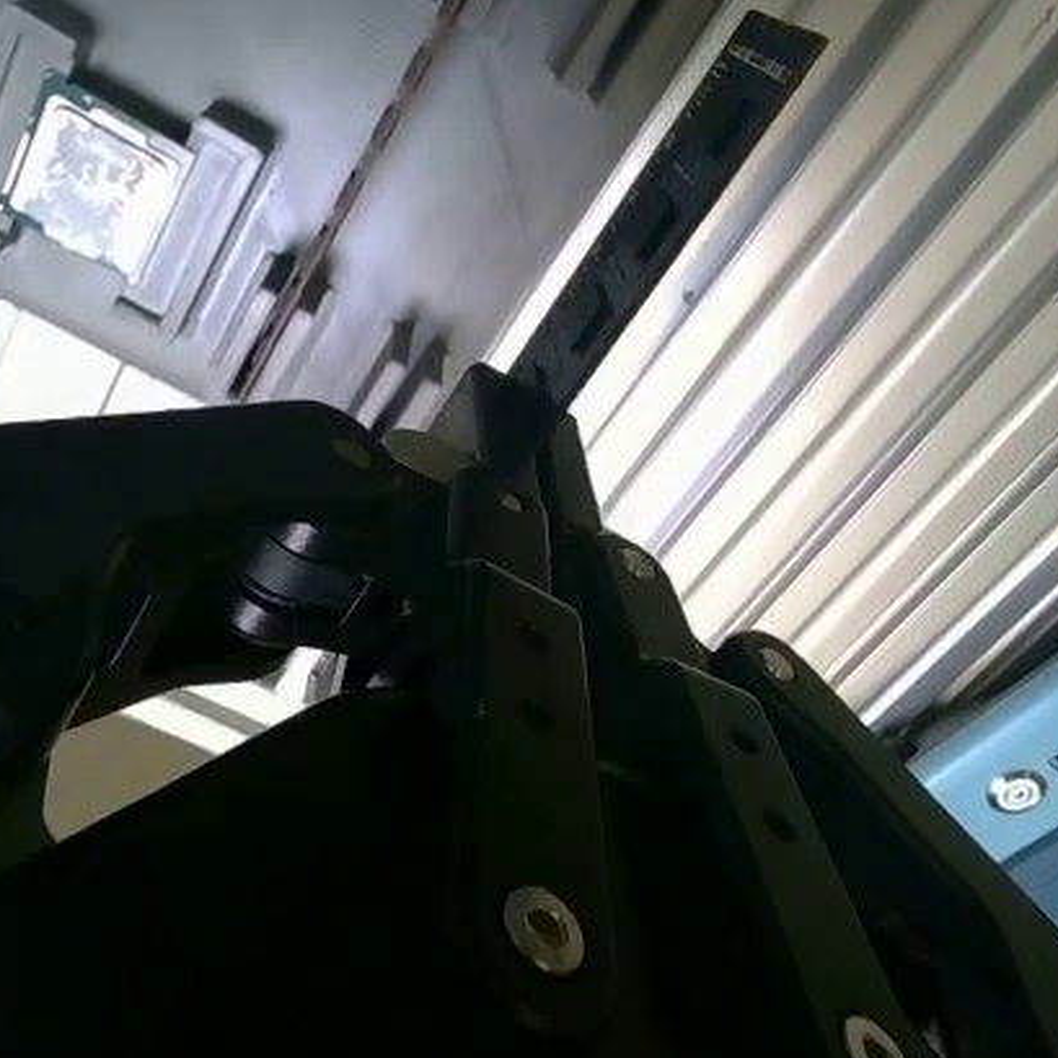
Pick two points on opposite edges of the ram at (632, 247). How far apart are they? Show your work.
Real size: about 5.9 cm
Edge pixels: (538, 383), (789, 25)
Size in pixels = sqrt((789 - 538)^2 + (383 - 25)^2) = 437 px
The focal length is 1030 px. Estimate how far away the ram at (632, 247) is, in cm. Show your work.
Distance = focal length * real size / size in pixels = 1030 * 5.9 / 437 = 13.9 cm
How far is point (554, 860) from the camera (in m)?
0.07
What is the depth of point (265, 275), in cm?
25.9
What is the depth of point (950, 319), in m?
0.28
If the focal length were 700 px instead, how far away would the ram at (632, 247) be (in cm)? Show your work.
Distance = focal length * real size / size in pixels = 700 * 5.9 / 437 = 9.5 cm
